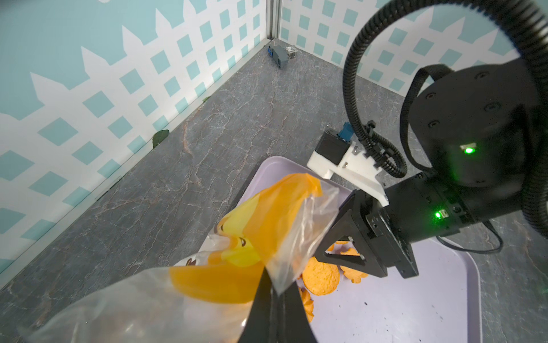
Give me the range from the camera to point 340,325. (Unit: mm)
260 mm
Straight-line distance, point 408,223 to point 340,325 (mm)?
184 mm
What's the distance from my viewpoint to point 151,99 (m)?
0.364 m
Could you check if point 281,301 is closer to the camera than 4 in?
yes
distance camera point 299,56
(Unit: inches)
20.9 in
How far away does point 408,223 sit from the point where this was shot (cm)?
16.8 cm
